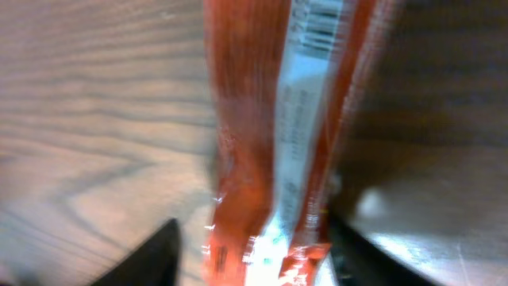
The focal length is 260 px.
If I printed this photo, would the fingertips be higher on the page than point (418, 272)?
yes
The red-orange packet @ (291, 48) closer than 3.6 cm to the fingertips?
no
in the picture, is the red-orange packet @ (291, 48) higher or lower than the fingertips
higher
